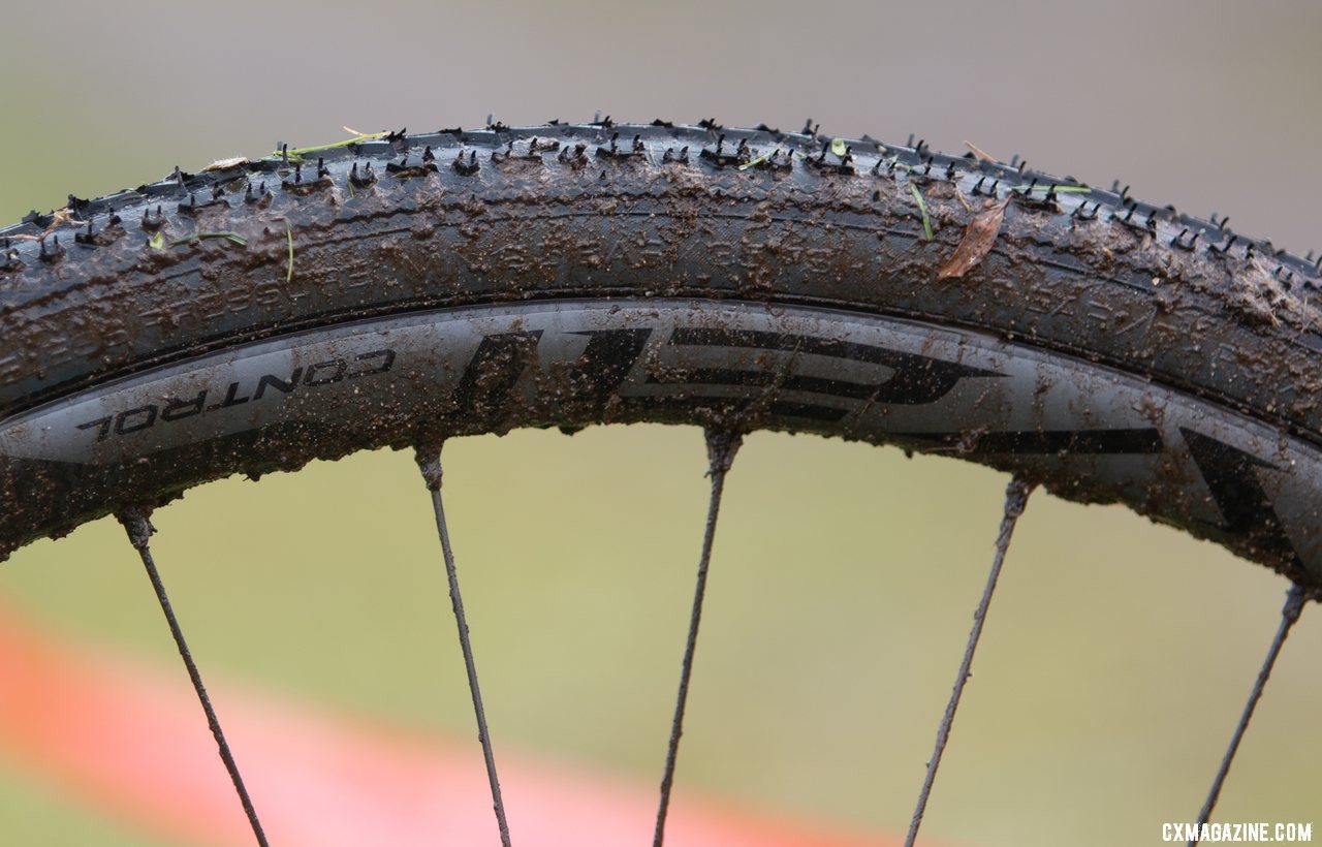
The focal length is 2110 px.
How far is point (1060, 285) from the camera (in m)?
0.408
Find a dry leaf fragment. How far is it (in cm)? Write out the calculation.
Location: (975, 242)
Endpoints: (940, 279), (1009, 198)
Span in pixels = sqrt((1009 - 940)^2 + (279 - 198)^2) = 106 px
True span: about 2.0 cm
Depth = focal length * true span / span in pixels = 2110 * 2.0 / 106 = 39.8 cm
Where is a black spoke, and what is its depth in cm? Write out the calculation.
Location: (466, 641)
Endpoints: (421, 455), (505, 843)
Span in pixels = sqrt((505 - 421)^2 + (843 - 455)^2) = 397 px
True span: about 7.8 cm
Depth = focal length * true span / span in pixels = 2110 * 7.8 / 397 = 41.5 cm
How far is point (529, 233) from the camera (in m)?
0.395
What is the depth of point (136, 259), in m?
0.382
